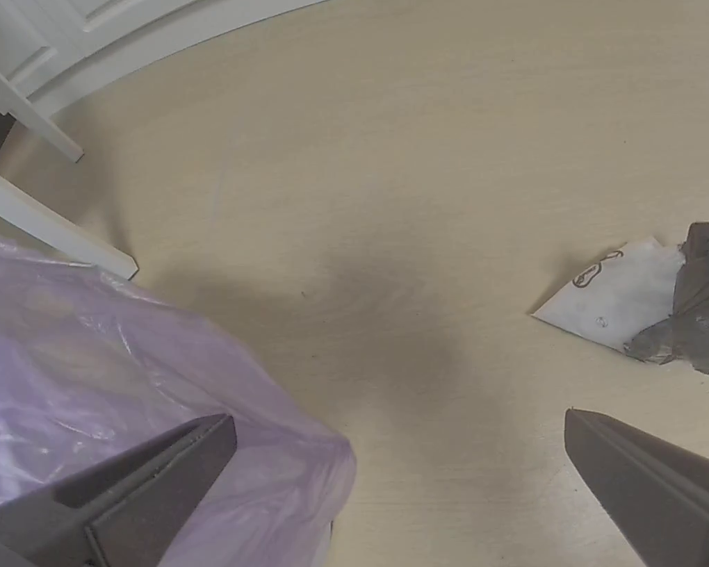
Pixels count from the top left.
farther from camera: pixel (396, 542) than pixel (637, 285)? Answer: yes
If you measured from the camera, would pixel (635, 390) or pixel (164, 14) be closer? Answer: pixel (635, 390)
Which one is farther, camera-wise: pixel (550, 99) or pixel (541, 485)? Answer: pixel (550, 99)
For this image, determine the depth of pixel (465, 176). Measure in centimetres. Digits only. Answer: 32.1
Work out how far pixel (396, 542) is from pixel (164, 14). Measure in centimetres. Digits only. Answer: 82.2
Let me check the distance from pixel (637, 285) to pixel (635, 390). Measure in centimetres. Digits only. Answer: 8.9
